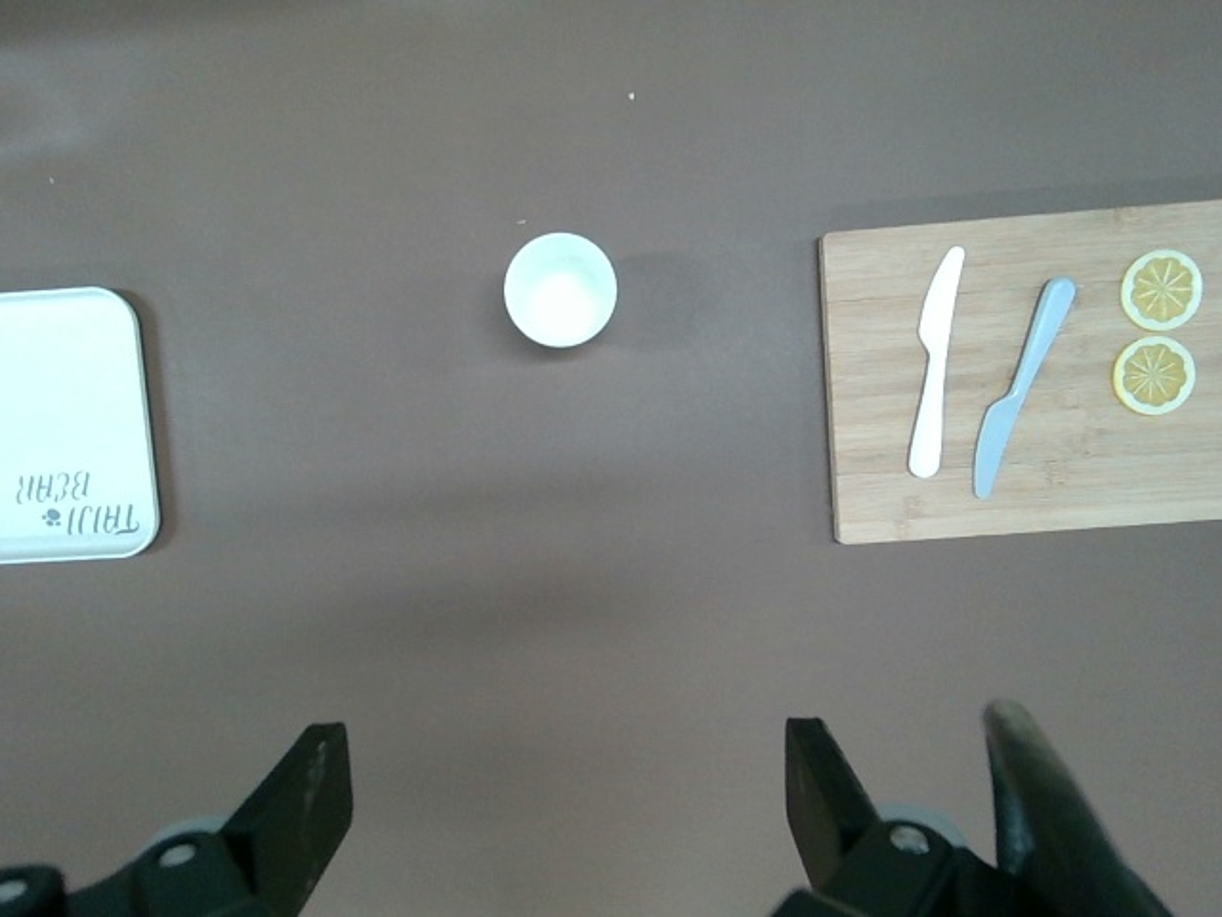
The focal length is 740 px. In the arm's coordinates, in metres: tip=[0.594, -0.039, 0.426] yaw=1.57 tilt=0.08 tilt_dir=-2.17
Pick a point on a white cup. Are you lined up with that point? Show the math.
White cup: at (562, 287)
Spot straight below the gripper: (633, 498)
Error right in the image ≈ -0.049 m
Error up in the image ≈ 0.161 m
Image right, in the arm's axes = (cos(yaw), sin(yaw)) = (cos(1.57), sin(1.57)) = (0.001, 1.000)
Image up, in the arm's axes = (-sin(yaw), cos(yaw)) = (-1.000, 0.001)
Move = error right × image right + error up × image up = -0.049 × (0.001, 1.000) + 0.161 × (-1.000, 0.001) = (-0.161, -0.049) m
Target = tip + move = (0.594, -0.039) + (-0.161, -0.049) = (0.433, -0.088) m
Length of the move = √((-0.161)² + (-0.049)²) = 0.168 m
Lined up (within 0.02 m)? 0.168 ≥ 0.02, so no
